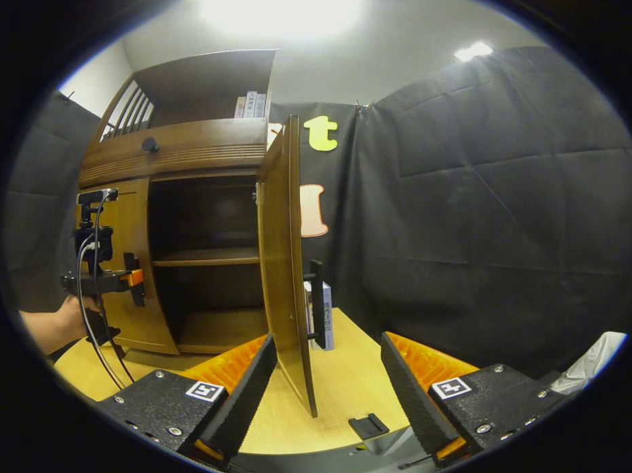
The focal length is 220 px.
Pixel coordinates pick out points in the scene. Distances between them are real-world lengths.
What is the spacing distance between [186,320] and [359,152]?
123.0 centimetres

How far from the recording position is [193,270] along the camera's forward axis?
0.76m

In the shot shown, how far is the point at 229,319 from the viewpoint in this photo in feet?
2.27

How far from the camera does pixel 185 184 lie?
1.609ft

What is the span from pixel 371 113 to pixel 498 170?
88.2 cm

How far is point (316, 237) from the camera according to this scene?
1.17 meters

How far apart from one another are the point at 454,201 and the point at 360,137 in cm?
76.9

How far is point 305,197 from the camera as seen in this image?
1.16m

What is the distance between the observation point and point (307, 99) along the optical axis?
1.21 meters

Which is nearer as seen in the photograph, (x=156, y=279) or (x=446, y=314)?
(x=156, y=279)

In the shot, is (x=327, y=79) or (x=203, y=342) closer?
(x=203, y=342)

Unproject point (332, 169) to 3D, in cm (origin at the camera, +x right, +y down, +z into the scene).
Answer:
(8.9, -42.8, 118.0)

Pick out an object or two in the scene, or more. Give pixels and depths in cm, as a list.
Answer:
- light wooden table [353, 383]: 42.1 cm

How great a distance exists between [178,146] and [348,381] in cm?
76.9

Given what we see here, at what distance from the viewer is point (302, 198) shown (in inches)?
45.29

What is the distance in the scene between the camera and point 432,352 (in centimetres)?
9.8

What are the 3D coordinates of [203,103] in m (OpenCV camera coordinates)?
(-0.502, -0.660, 0.693)

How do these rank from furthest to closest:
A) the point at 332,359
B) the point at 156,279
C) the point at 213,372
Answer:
the point at 332,359
the point at 156,279
the point at 213,372
